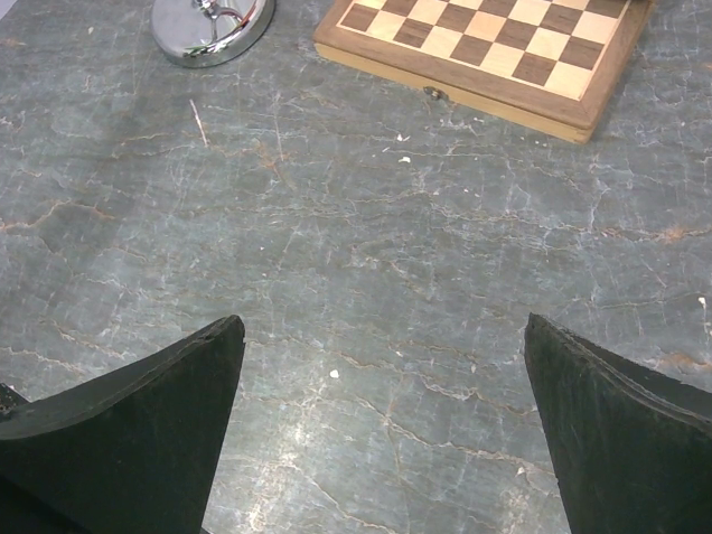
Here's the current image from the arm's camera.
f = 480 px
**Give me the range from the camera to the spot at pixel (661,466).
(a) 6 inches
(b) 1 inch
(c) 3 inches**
c

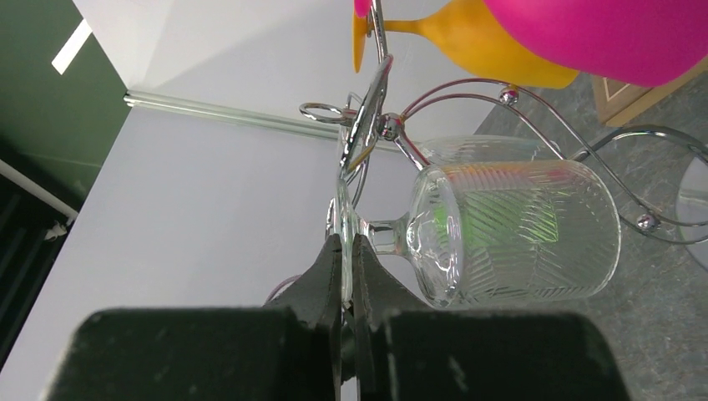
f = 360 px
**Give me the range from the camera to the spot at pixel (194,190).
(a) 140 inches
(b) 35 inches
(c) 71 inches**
b

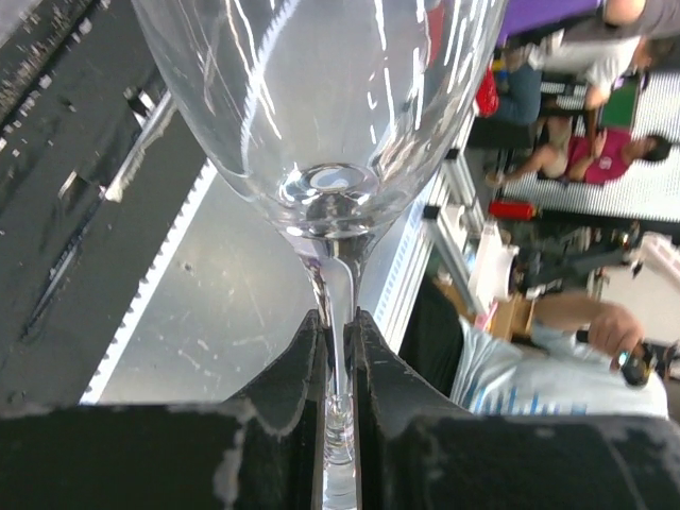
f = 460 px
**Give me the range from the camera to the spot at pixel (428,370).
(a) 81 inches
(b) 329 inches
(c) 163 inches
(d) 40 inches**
d

